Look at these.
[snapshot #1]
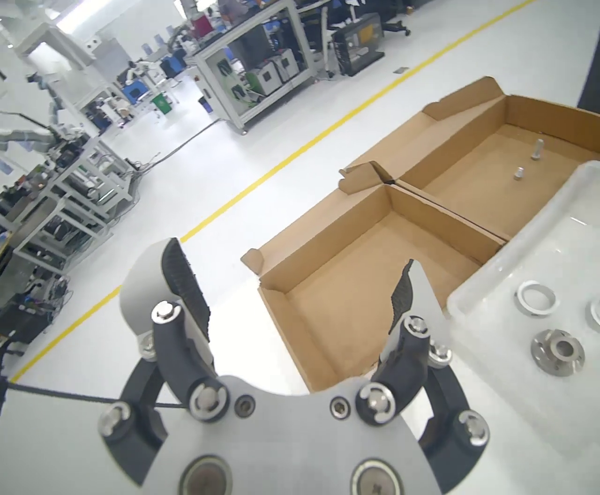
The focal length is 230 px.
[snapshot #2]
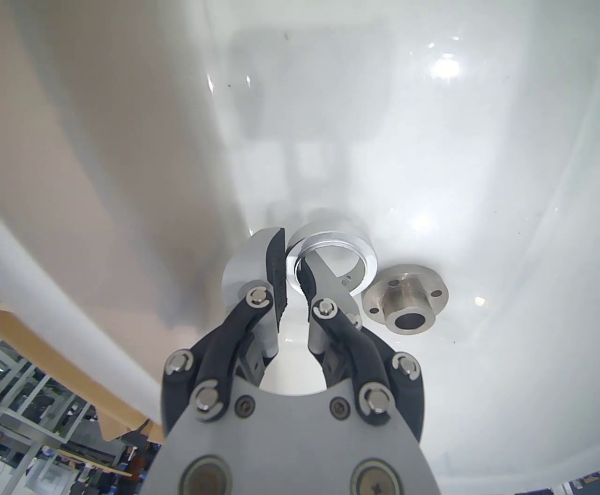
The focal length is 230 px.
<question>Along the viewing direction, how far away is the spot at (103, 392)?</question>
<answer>0.27 m</answer>
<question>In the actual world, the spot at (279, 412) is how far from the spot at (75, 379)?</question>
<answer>0.34 m</answer>
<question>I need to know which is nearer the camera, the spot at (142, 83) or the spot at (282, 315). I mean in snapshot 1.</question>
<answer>the spot at (282, 315)</answer>
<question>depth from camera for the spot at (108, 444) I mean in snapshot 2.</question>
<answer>2.61 m</answer>
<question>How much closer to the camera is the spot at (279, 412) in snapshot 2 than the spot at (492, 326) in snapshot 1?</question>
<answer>0.24 m</answer>
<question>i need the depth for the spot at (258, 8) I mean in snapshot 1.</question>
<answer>2.28 m</answer>
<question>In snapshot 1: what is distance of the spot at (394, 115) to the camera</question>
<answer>1.78 m</answer>
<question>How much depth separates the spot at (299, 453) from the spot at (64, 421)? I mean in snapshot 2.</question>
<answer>2.63 m</answer>
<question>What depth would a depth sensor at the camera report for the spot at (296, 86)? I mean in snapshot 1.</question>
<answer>2.92 m</answer>
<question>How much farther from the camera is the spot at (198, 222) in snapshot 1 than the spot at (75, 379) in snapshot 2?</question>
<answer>1.86 m</answer>
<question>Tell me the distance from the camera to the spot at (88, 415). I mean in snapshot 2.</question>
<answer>2.84 m</answer>
